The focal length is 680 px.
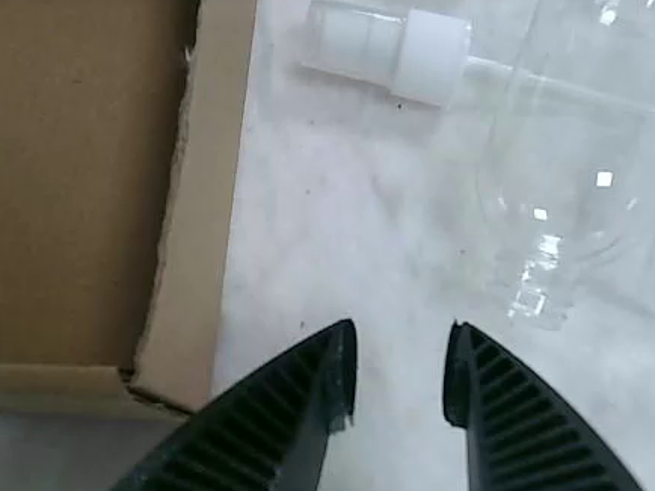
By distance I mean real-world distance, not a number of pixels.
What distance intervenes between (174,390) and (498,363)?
6.4 cm

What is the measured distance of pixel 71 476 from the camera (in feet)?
0.537

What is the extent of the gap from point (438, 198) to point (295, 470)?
0.319ft

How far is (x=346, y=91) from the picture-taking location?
194 mm

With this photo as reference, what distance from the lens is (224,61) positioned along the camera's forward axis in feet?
0.550

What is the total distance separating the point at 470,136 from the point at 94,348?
0.365 feet

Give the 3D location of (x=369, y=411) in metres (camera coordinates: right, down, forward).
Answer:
(0.010, 0.040, 0.162)

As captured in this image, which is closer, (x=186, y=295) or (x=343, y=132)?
(x=186, y=295)

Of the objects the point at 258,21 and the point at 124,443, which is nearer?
the point at 124,443

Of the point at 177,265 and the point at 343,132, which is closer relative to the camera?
the point at 177,265

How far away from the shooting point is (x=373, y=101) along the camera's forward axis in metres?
0.192

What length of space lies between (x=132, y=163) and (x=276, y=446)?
112mm

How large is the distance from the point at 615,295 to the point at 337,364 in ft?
0.273

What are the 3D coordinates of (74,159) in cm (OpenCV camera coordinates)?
(-6.7, -2.3, 19.1)

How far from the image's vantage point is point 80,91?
199mm

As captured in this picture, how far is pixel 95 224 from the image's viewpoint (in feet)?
0.604

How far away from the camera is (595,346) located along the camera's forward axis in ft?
0.530

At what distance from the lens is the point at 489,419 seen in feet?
0.352

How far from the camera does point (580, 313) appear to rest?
16.5cm

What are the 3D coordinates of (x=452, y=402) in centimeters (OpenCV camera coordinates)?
(2.4, 3.0, 12.8)

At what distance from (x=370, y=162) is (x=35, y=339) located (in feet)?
0.312
